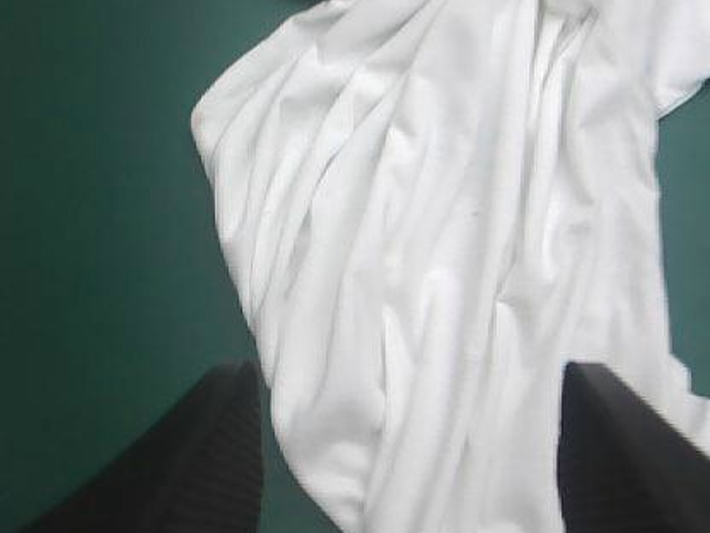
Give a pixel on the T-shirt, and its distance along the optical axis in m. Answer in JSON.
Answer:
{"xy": [482, 173], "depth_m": 0.393}

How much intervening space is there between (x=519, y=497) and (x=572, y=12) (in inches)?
9.13

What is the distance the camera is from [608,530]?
0.327ft

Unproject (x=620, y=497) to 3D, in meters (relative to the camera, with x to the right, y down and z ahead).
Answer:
(0.029, 0.025, 0.095)

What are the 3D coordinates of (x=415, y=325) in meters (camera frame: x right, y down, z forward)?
(0.027, 0.026, 0.380)

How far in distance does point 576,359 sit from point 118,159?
9.09 inches

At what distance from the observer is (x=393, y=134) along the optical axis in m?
0.395

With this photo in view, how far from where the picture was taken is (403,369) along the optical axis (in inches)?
14.78

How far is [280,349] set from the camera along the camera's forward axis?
38.1 cm

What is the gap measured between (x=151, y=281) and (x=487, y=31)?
0.656 ft

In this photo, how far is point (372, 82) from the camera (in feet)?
1.327

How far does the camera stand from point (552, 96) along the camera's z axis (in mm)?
398

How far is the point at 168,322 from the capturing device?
0.389 m

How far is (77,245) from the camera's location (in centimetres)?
39.9

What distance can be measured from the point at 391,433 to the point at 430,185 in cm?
11.3
